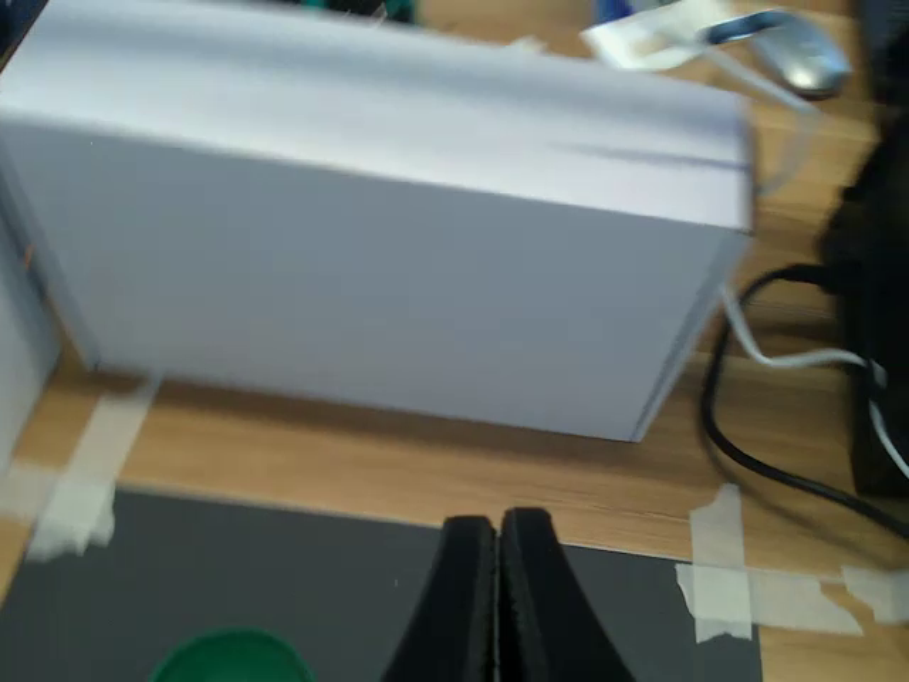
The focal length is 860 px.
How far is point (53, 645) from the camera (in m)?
0.428
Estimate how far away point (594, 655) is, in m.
0.132
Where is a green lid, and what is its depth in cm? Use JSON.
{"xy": [229, 658], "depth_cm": 42.6}
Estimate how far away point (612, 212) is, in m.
0.353
